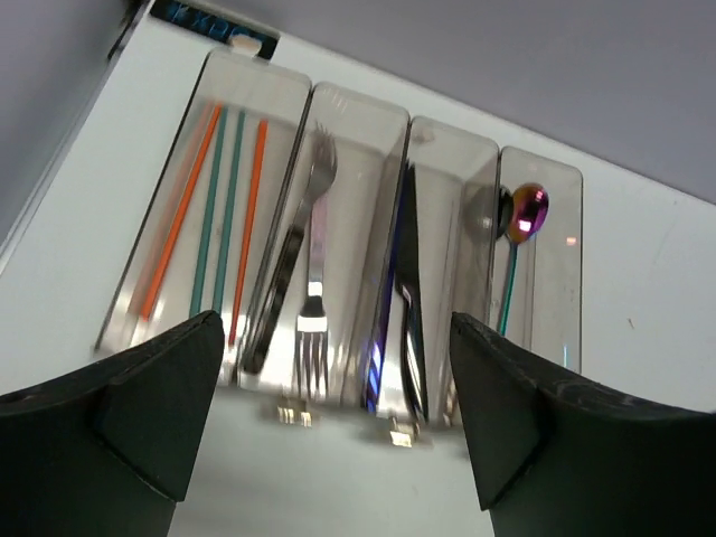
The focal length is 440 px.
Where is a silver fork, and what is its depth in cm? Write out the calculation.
Pixel: (324, 167)
Endpoints: (255, 373), (331, 135)
Apparent size = √((331 - 255)² + (373 - 135)²) = 250 px
Real size ≈ 20.9 cm
Distance from the camera = focal length × real size / apparent size = 440 × 20.9 / 250 = 36.8 cm
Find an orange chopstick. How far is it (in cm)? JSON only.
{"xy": [168, 251], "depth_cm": 32.6}
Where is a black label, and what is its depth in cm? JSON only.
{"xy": [215, 27], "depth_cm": 39.1}
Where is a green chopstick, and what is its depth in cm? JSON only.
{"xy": [199, 273], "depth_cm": 32.7}
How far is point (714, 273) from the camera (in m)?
0.460
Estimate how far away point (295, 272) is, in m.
0.346
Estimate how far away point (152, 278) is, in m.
0.318
